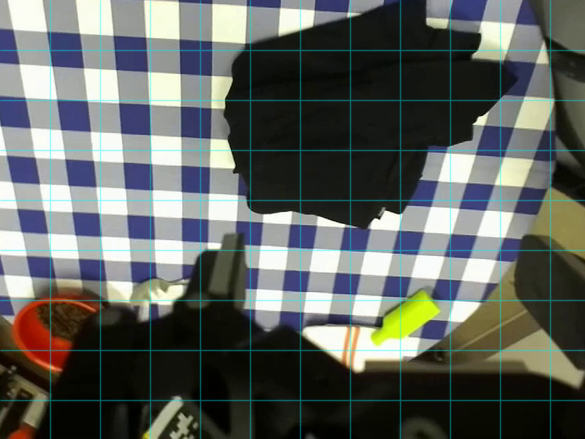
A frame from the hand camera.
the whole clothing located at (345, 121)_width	15.0 in
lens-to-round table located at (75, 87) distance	26.1 in
